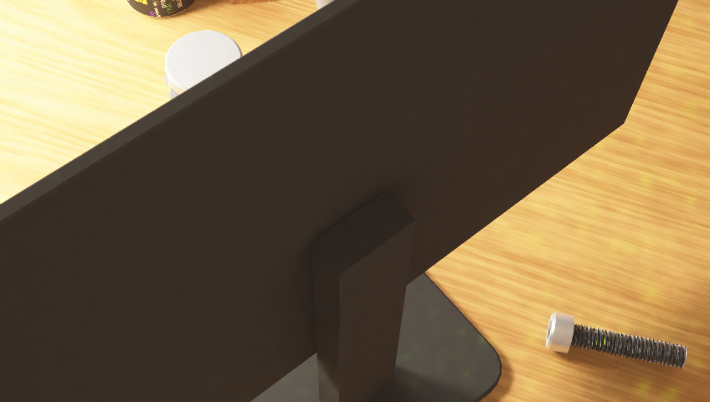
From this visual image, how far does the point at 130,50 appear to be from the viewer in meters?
0.979

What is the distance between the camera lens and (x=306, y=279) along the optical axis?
0.606 metres

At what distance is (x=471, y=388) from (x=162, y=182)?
17.82 inches

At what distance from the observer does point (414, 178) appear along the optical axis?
604mm

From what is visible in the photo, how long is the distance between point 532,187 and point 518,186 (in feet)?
0.098

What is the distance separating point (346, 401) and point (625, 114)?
0.311 m

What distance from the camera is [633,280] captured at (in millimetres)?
868

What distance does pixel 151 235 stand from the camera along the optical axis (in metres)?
0.446

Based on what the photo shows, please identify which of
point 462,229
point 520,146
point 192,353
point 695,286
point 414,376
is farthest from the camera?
point 695,286

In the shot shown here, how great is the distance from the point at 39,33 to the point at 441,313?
47.8 centimetres

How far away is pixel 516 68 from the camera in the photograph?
585 millimetres

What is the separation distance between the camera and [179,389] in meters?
0.599

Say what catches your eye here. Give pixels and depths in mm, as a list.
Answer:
- bolt (611, 342): 817 mm

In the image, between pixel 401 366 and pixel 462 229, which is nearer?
pixel 462 229

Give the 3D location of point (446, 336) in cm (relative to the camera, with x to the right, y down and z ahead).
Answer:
(7.5, 11.0, 83.0)

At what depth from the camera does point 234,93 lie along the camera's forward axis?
16.08 inches

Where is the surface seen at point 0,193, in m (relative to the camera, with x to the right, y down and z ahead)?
(-0.313, -0.006, 0.900)

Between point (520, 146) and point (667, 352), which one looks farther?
point (667, 352)
